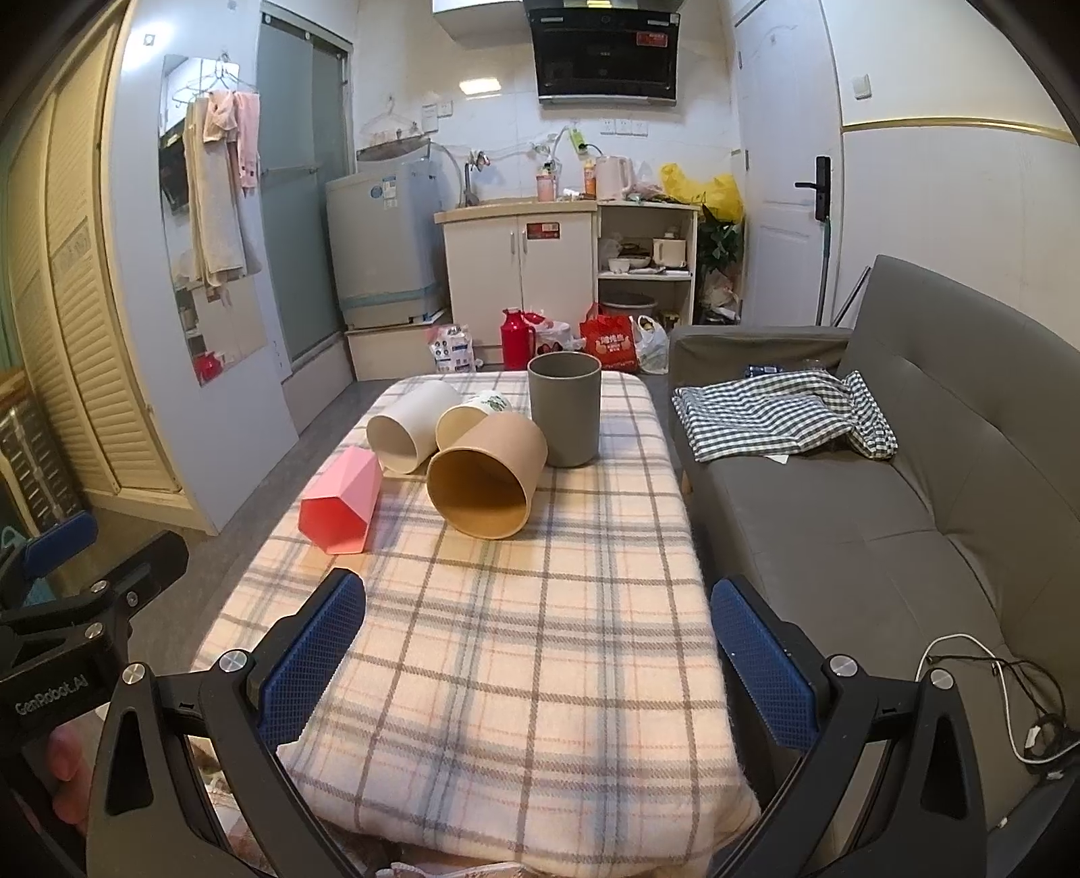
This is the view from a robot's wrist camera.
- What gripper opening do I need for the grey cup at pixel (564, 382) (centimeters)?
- Close to 6.6 cm.
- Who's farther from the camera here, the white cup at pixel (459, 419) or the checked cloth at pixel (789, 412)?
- It's the checked cloth.
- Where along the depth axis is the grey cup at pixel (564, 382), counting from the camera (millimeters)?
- It's about 372 mm away.
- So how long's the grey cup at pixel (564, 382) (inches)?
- Roughly 4.8 in.
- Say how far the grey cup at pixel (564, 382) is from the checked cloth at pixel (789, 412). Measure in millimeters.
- approx 683 mm
